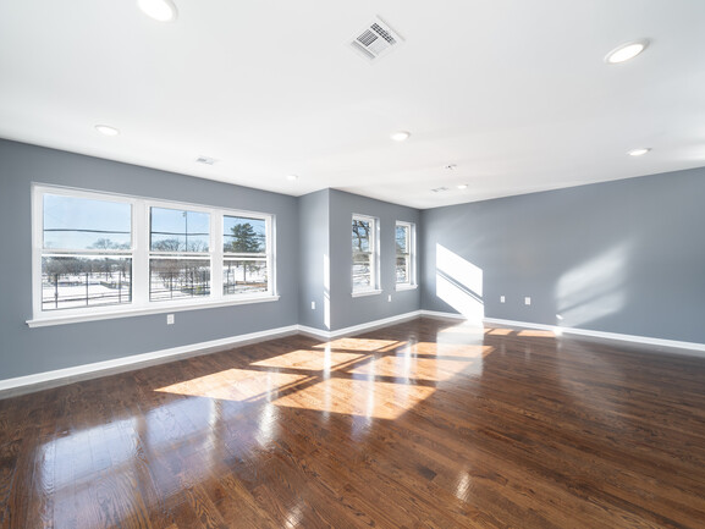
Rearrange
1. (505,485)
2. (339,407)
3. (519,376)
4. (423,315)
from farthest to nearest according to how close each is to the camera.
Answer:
(423,315), (519,376), (339,407), (505,485)

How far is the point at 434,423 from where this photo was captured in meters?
2.29

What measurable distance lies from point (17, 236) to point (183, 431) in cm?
268

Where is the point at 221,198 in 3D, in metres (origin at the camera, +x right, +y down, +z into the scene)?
(-1.95, -0.98, 4.36)

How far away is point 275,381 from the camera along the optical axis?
10.00 ft

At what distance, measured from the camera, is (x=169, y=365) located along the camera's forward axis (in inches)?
136

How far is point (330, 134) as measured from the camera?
112 inches

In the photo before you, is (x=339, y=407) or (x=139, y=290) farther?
(x=139, y=290)

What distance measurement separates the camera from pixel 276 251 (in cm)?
501

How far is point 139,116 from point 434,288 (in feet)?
19.2

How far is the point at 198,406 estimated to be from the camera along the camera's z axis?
8.29 ft

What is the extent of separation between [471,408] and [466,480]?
904mm

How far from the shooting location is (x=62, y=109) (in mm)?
2302

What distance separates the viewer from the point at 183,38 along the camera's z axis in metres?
1.60

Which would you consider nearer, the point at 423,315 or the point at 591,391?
the point at 591,391

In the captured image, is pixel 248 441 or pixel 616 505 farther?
pixel 248 441

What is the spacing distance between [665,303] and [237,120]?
5.96 m

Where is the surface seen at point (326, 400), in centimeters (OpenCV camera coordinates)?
(-24, 122, 266)

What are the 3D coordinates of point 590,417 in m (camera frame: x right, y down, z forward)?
(1.88, 1.21, 2.38)

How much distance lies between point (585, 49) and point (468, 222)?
4.61 metres

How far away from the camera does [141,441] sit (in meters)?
2.04

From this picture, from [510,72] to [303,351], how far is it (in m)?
3.67

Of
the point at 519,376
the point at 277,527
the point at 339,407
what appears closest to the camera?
the point at 277,527
